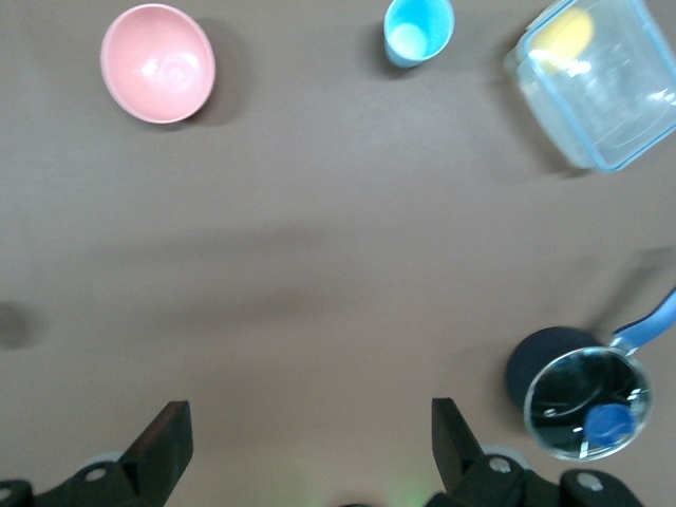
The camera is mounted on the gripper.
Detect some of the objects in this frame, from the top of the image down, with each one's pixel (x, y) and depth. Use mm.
- light blue cup: [415, 31]; 523 mm
- yellow object: [558, 45]; 479 mm
- pink bowl: [158, 66]; 527 mm
- clear plastic container: [598, 76]; 501 mm
- blue object: [631, 336]; 543 mm
- dark blue saucepan: [581, 397]; 602 mm
- blue object: [604, 425]; 515 mm

